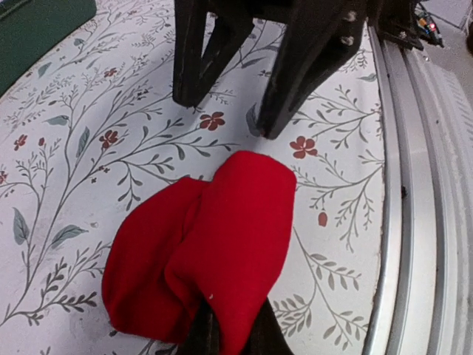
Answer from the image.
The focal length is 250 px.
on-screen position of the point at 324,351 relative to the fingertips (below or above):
below
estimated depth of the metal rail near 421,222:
4.9 inches
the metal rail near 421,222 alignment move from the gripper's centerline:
right 4.6 inches; up 0.2 inches
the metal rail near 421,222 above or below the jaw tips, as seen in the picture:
above
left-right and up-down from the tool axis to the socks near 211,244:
left 0.3 inches; up 1.1 inches
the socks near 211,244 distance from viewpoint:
3.4 inches
